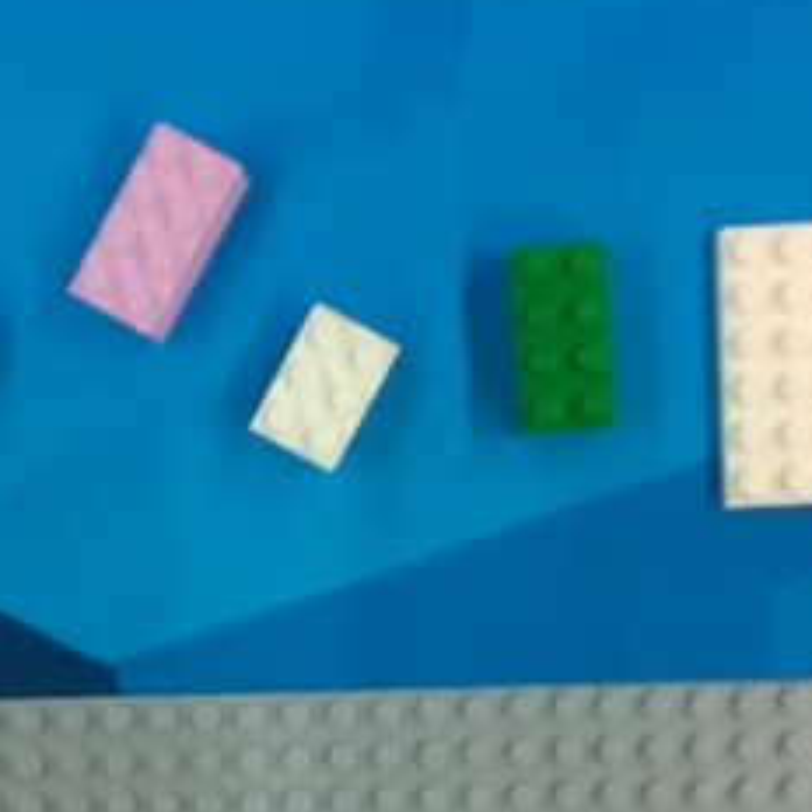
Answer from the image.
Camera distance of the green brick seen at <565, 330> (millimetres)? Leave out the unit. 269
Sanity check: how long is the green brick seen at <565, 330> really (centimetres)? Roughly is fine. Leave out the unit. 3
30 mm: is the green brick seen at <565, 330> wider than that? no
